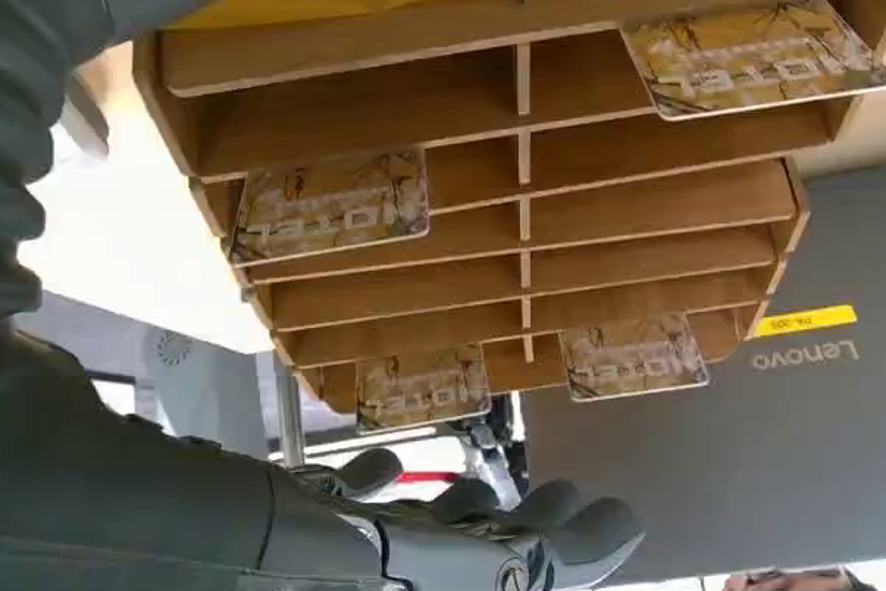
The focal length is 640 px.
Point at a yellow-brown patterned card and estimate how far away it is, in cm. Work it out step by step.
Location: (404, 399)
Endpoints: (357, 398), (486, 377)
Size in pixels = sqrt((486 - 357)^2 + (398 - 377)^2) = 131 px
Physical size: about 5.3 cm
Depth = focal length * physical size / size in pixels = 640 * 5.3 / 131 = 25.9 cm
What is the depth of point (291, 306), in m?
0.250
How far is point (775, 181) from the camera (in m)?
0.241
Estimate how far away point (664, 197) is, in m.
0.244
